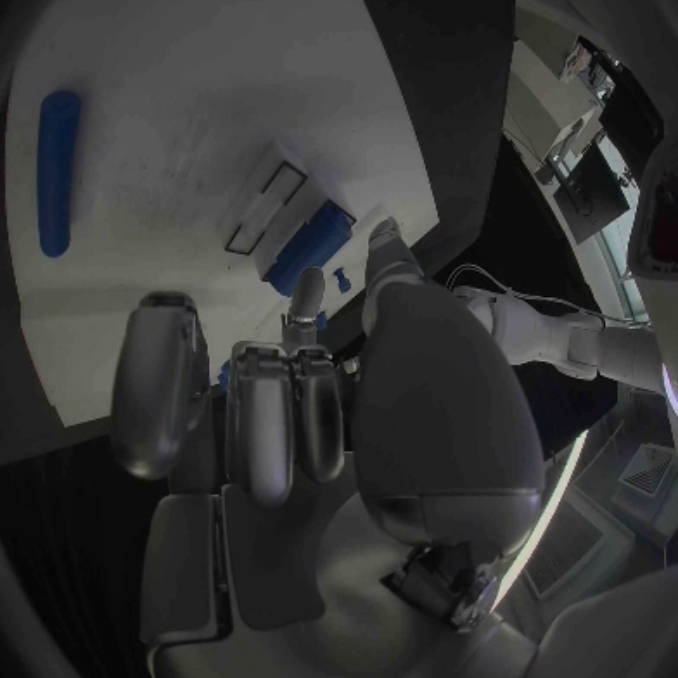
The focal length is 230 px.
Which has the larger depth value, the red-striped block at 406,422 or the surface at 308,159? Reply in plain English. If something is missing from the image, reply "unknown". unknown
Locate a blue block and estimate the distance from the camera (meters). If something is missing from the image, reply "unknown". 310,246, 0.146 m
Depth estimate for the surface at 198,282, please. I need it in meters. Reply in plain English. 0.143 m.
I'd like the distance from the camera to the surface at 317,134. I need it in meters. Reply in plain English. 0.104 m from the camera.
